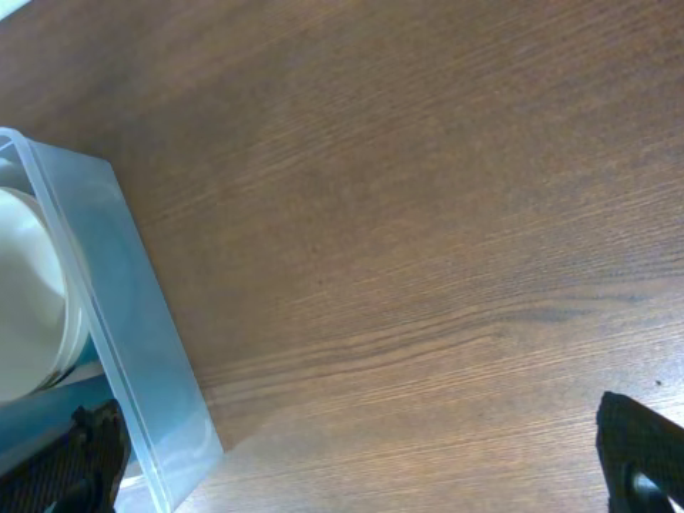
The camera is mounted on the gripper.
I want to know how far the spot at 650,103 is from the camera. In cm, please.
Looks like 30.0 centimetres.

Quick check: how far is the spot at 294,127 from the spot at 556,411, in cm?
Approximately 29.3 centimetres.

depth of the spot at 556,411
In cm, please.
Estimated at 33.1 centimetres.

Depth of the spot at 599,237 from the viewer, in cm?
It's roughly 31.4 centimetres from the lens.

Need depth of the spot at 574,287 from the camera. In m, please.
Roughly 0.321 metres.

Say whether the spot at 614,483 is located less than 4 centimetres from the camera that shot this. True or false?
false

